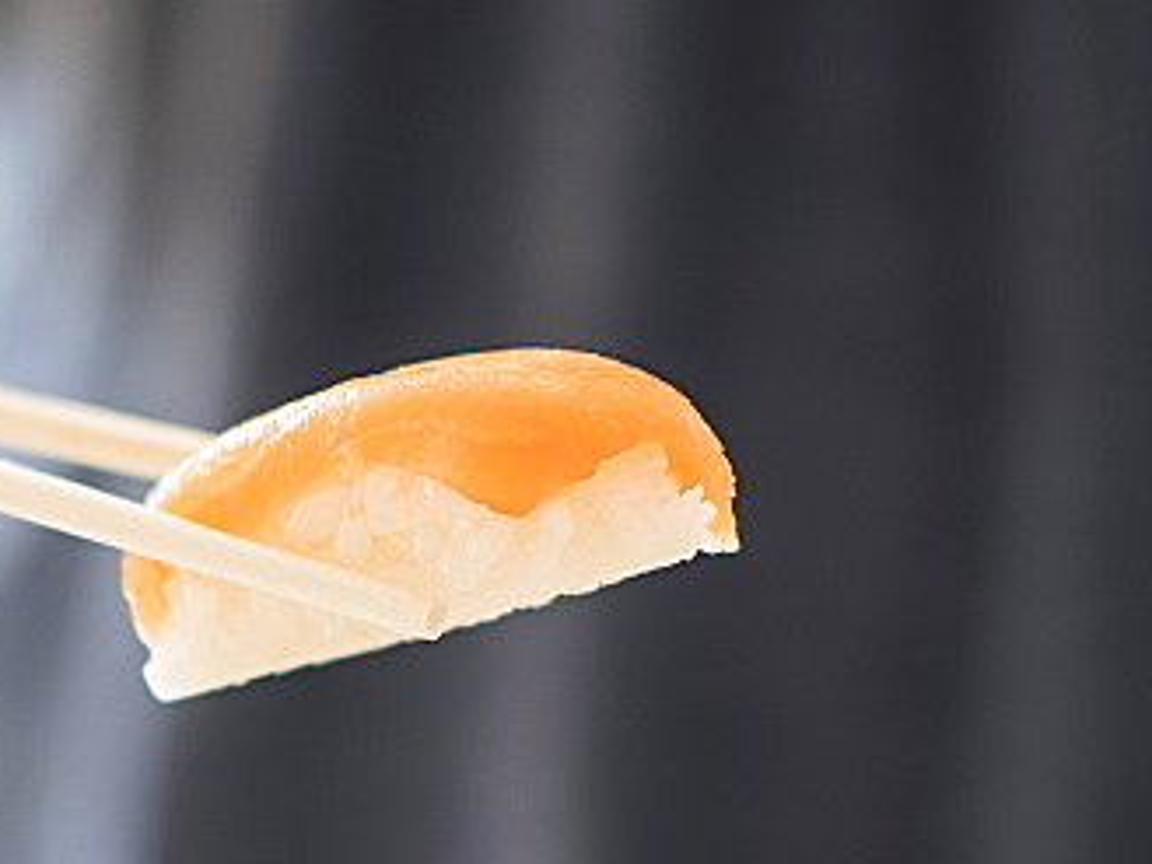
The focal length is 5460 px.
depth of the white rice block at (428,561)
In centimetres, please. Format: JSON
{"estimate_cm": 58.9}
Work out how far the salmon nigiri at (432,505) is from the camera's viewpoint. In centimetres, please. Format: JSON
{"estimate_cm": 58.6}
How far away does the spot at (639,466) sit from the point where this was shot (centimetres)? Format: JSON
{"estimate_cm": 58.8}
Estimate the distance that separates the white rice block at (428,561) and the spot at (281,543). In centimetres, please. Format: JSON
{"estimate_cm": 1.7}
